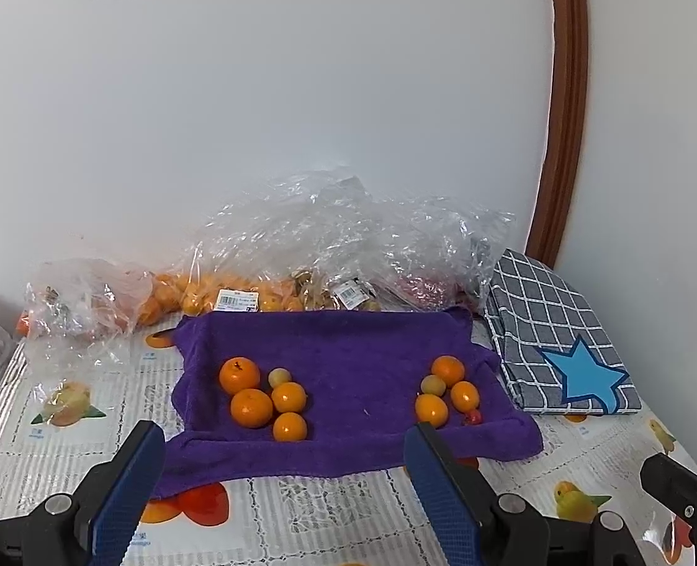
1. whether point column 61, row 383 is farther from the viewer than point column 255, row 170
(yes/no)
no
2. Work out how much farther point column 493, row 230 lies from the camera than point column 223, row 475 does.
The offset in depth of point column 493, row 230 relative to point column 223, row 475 is 11.4 in.
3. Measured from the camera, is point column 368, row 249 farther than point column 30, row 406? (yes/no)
yes
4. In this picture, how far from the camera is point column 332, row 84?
The scene depth at point column 332, row 84 is 20.8 in.
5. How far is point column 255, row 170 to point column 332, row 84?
distance from point column 255, row 170 to point column 332, row 84 is roughly 7.1 in
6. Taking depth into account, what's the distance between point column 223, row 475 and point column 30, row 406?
The 3D distance between point column 223, row 475 and point column 30, row 406 comes to 9.5 in.
